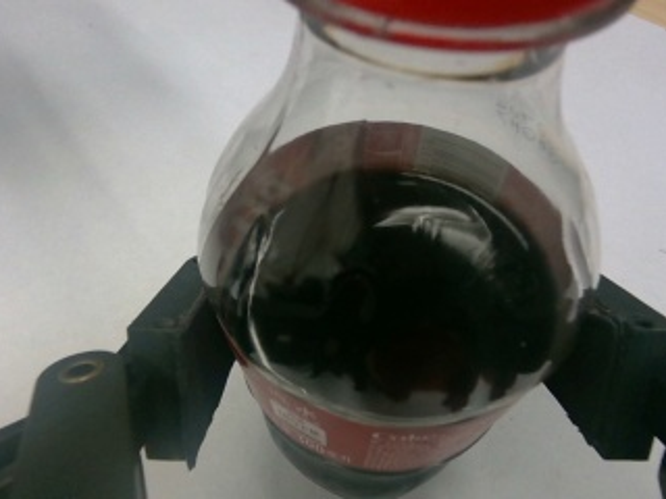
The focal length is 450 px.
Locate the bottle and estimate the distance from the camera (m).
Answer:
[396, 281], 0.061 m

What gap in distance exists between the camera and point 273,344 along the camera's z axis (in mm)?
64

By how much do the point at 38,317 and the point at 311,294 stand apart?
167mm

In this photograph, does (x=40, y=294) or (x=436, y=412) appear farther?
(x=40, y=294)

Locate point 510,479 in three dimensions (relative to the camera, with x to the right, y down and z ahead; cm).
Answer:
(5.8, 7.4, 14.5)

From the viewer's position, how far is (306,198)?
6.3cm

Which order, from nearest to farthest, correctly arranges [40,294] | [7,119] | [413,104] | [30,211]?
[413,104] → [40,294] → [30,211] → [7,119]

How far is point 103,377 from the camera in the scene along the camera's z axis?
0.206ft

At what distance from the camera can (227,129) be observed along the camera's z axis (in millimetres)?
249

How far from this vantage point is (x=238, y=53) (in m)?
0.29

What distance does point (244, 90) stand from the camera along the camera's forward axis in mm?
271

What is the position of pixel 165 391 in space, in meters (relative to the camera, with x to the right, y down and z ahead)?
(-0.026, 0.022, 0.069)

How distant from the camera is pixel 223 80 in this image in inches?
10.94

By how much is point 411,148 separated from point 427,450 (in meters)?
0.05

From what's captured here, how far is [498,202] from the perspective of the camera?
63mm

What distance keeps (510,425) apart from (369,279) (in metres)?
0.12

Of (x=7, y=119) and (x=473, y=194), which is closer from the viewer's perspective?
(x=473, y=194)

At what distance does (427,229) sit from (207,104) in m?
0.23
